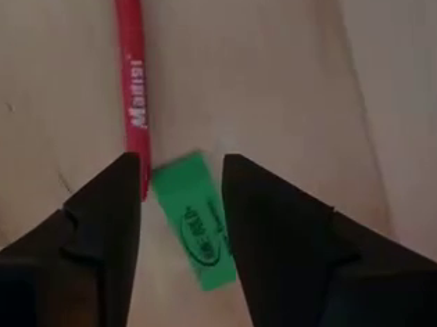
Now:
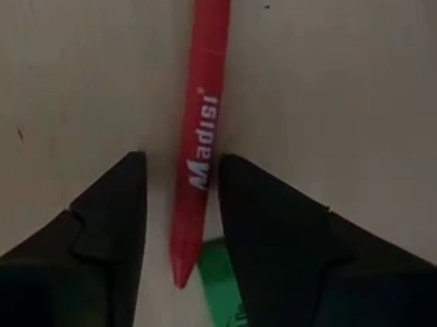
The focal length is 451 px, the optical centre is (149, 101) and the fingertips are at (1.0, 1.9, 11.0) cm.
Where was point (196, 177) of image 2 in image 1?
[136, 119]
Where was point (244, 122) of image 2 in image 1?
[166, 75]
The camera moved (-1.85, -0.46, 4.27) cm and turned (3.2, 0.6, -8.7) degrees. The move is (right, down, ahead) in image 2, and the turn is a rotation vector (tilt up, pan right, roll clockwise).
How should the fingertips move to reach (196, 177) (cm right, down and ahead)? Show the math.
Same point in image 1: (136, 119)
Lens distortion: small
Corrected for the turn = (136, 119) rotated by (-3.2, -0.6, 8.7) degrees = (127, 142)
Disparity in x = 127 − 196 = -69 px
Pixels from centre = 127 − 149 = -22 px
Depth = (focal length × move right − pixels from centre × move ahead) ÷ disparity = (451 × (-1.85) − (-22) × 4.27) ÷ (-69) = (-834.35 − (-93.94)) ÷ (-69) = -740.41 ÷ (-69) = 10.7 cm
Right of the camera = (x − centre x) × depth ÷ focal length = (196 − 149) × 10.7 ÷ 451 = 1.1 cm
Down from the camera = (y − centre y) × depth ÷ focal length = (177 − 101) × 10.7 ÷ 451 = 1.8 cm
Offset = (right, down, depth) − fingertips = (1.1, 1.8, 10.7) − (1.0, 1.9, 11.0) = (0.1, -0.1, -0.3) cm
Would the fingertips close on that exact spot? yes
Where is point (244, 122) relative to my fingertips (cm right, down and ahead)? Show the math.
Same point in image 1: (166, 75)
Lens distortion: small
Corrected for the turn = (166, 75) rotated by (-3.2, -0.6, 8.7) degrees = (163, 103)
Disparity in x = 163 − 244 = -81 px
Pixels from centre = 163 − 149 = 14 px
Depth = (focal length × move right − pixels from centre × move ahead) ÷ disparity = (451 × (-1.85) − 14 × 4.27) ÷ (-81) = (-834.35 − 59.78) ÷ (-81) = -894.13 ÷ (-81) = 11.0 cm
Right of the camera = (x − centre x) × depth ÷ focal length = (244 − 149) × 11.0 ÷ 451 = 2.3 cm
Down from the camera = (y − centre y) × depth ÷ focal length = (122 − 101) × 11.0 ÷ 451 = 0.5 cm
Offset = (right, down, depth) − fingertips = (2.3, 0.5, 11.0) − (1.0, 1.9, 11.0) = (1.3, -1.4, 0.0) cm
Would the fingertips close on that exact spot? maybe
